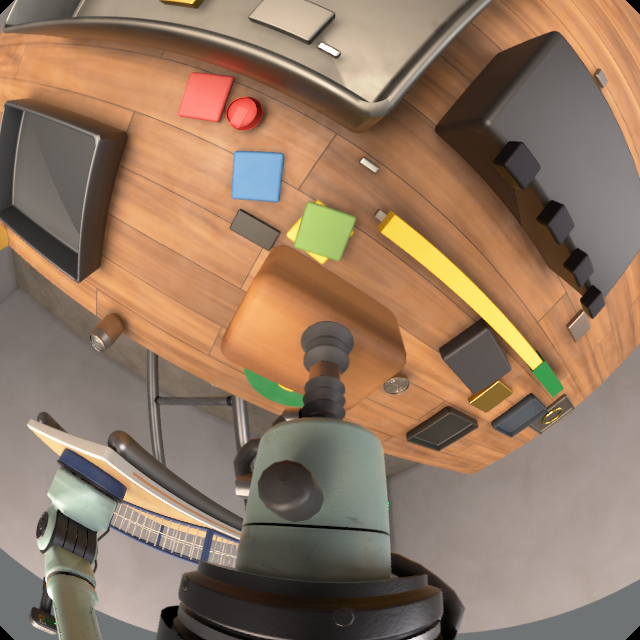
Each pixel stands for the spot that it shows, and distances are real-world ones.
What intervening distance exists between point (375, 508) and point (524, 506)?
7.028 feet

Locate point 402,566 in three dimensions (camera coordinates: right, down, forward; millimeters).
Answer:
(21, 62, 45)

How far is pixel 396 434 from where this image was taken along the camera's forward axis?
563mm

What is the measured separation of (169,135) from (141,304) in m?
0.280

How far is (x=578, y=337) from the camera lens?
1.187 ft

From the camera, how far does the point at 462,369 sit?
0.392 meters

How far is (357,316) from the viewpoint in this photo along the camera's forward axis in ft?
0.427

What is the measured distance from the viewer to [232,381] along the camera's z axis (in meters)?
0.482

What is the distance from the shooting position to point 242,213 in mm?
294

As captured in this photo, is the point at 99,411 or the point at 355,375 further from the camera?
the point at 99,411

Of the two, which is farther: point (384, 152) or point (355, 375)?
point (384, 152)

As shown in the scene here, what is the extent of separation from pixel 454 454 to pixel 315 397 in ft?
2.490

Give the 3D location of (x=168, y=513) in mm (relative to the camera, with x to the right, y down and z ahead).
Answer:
(-396, 506, 488)

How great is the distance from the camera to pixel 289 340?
0.125 metres

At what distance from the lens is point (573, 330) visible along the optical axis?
1.159 ft

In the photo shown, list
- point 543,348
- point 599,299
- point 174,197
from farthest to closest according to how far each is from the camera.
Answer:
point 543,348 > point 174,197 > point 599,299

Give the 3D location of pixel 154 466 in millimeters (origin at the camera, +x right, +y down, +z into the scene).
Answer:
(-319, 283, 392)

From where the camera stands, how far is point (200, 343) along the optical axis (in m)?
0.431

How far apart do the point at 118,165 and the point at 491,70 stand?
467 mm

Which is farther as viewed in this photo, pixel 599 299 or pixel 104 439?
pixel 104 439

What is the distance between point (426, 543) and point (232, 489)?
1673 millimetres

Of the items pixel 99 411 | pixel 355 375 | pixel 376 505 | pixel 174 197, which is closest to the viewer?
pixel 376 505

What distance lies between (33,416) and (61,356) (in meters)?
0.535
